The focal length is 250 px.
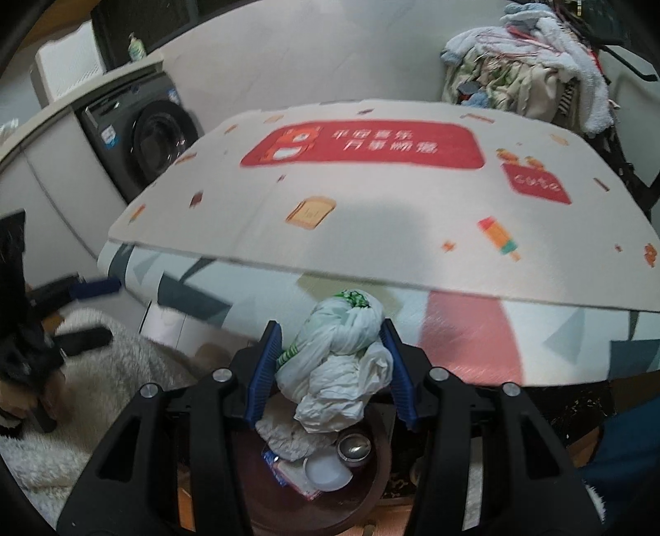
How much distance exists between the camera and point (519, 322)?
0.14m

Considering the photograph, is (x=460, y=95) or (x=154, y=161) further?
(x=154, y=161)

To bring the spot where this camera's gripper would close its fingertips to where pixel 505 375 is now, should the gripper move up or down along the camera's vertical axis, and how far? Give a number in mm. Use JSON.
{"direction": "down", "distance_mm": 40}

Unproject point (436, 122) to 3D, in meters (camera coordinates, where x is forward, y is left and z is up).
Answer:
(0.375, -0.190, 0.255)

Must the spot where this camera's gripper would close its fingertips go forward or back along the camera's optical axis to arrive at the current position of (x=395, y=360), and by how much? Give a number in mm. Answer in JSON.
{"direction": "back", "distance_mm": 38}

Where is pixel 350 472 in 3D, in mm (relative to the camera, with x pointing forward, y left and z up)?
(306, -33, -335)

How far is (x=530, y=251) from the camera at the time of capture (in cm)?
17.5

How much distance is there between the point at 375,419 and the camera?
0.26 meters

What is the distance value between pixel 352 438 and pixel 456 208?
1.147 feet

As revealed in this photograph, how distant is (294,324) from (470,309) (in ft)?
0.43

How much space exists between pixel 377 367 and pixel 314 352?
0.03 meters

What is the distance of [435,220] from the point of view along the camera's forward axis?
0.22m

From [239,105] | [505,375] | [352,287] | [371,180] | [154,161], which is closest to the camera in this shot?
[505,375]

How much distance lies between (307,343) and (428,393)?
0.05m

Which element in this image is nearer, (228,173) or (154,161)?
(228,173)

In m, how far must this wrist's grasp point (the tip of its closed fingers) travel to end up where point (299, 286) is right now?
0.08

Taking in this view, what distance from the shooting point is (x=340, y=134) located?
38.5 centimetres

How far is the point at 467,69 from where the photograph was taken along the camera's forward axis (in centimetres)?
69.9

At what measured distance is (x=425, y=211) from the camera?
22.9cm

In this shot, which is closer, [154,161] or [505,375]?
[505,375]

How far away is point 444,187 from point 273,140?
12.81 inches

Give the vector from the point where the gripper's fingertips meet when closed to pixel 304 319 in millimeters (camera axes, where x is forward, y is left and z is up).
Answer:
(58, 21, -5)

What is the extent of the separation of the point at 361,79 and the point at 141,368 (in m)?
1.32

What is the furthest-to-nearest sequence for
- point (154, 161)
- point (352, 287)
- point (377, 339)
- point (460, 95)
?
point (154, 161) > point (460, 95) > point (352, 287) > point (377, 339)

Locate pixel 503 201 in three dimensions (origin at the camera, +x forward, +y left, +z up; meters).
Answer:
(0.219, -0.185, 0.067)

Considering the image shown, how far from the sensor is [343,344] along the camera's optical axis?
0.316ft

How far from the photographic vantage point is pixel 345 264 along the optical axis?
0.677ft
